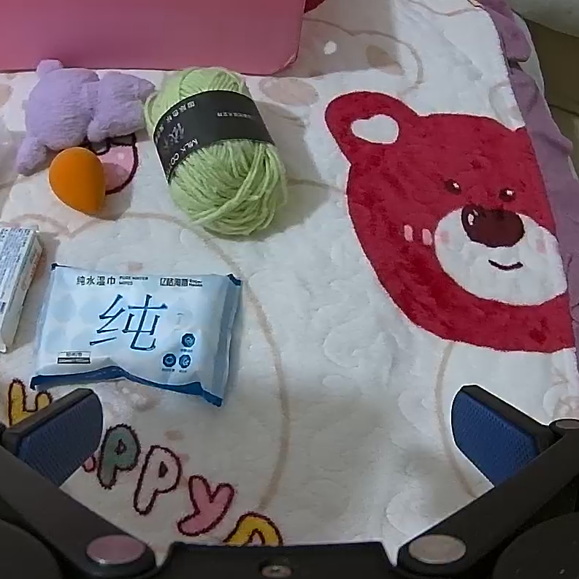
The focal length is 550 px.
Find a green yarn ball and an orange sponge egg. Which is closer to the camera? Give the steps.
Green yarn ball: pixel (217, 154), depth ≈ 30.7 cm
Orange sponge egg: pixel (77, 177), depth ≈ 33.8 cm
Depths: 30.7 < 33.8
Answer: green yarn ball
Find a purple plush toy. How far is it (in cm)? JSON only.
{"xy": [77, 103], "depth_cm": 36.0}
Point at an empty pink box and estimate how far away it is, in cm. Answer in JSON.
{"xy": [134, 14], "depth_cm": 37.5}
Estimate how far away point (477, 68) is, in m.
0.44
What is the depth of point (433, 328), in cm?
32.9
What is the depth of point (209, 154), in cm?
30.6
